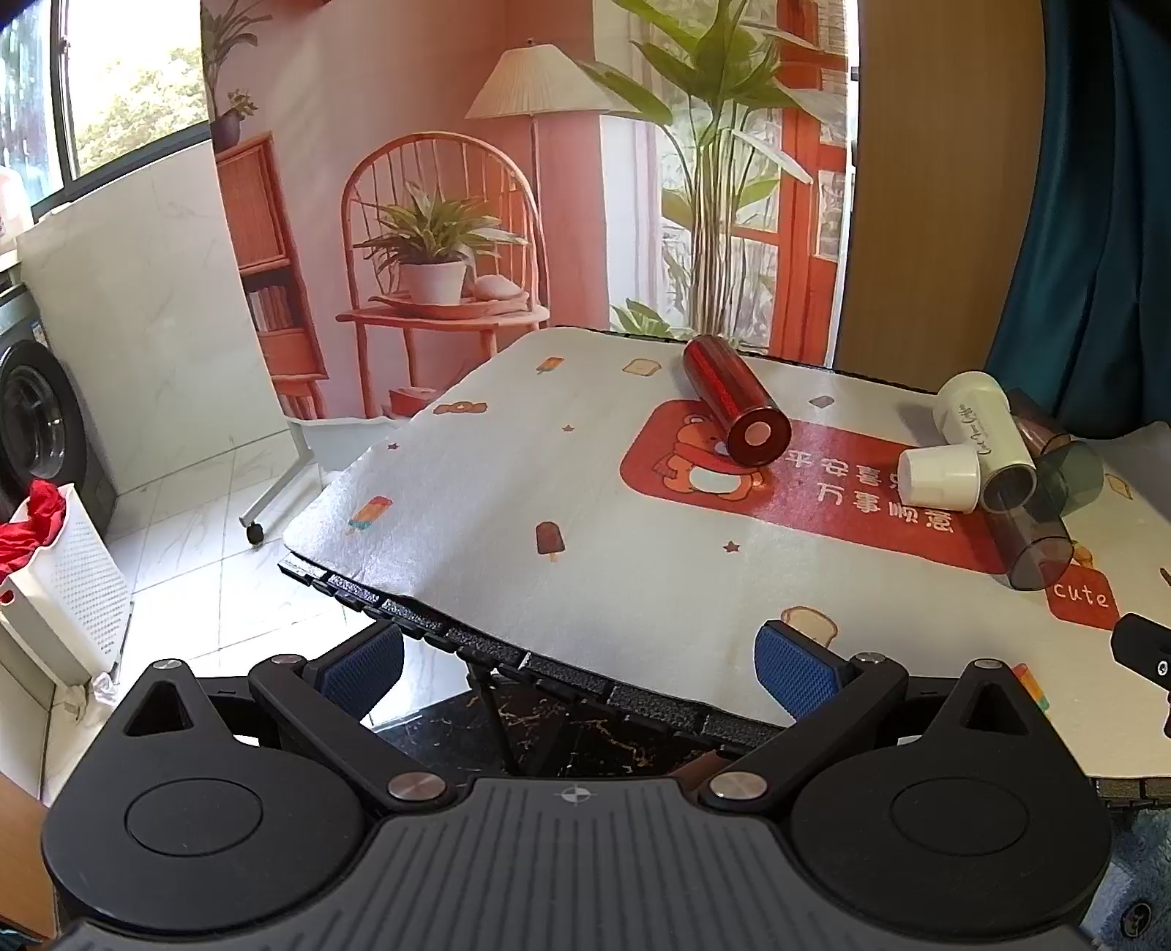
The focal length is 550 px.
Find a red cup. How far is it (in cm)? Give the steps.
Location: (734, 399)
Opposite edges: (710, 412), (762, 384)
Size in pixels = sqrt((762 - 710)^2 + (412 - 384)^2) = 59 px
Actual size: about 5.5 cm
Depth = focal length * actual size / size in pixels = 550 * 5.5 / 59 = 51.3 cm
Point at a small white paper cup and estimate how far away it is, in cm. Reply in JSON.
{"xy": [940, 479], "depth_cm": 38.3}
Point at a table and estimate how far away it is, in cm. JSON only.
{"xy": [586, 676], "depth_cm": 31.6}
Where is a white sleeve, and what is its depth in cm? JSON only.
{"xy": [983, 432], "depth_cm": 39.1}
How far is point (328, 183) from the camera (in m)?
0.884
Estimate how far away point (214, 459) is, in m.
1.439
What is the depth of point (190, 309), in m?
1.241
